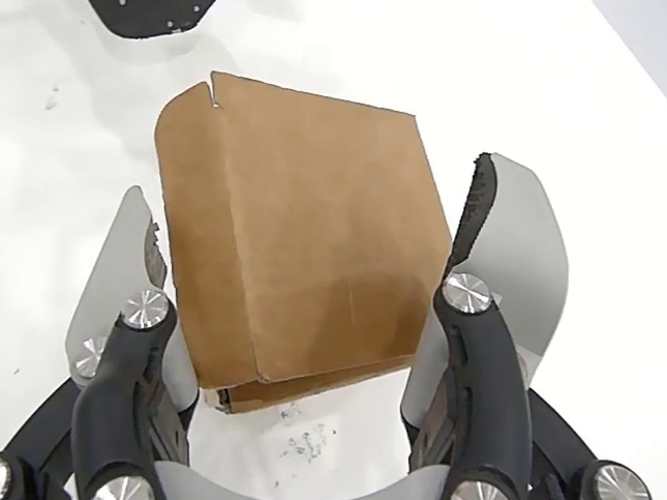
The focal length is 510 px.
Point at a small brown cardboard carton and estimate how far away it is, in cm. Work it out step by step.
Position in the image: (305, 223)
Endpoints: (273, 86), (338, 385)
Apparent size = √((338 - 273)² + (385 - 86)²) = 306 px
Real size ≈ 8.0 cm
Depth = focal length · real size / apparent size = 510 · 8.0 / 306 = 13.3 cm
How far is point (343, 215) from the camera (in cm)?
13.5
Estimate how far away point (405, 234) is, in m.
0.146
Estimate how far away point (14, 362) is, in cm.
19.4
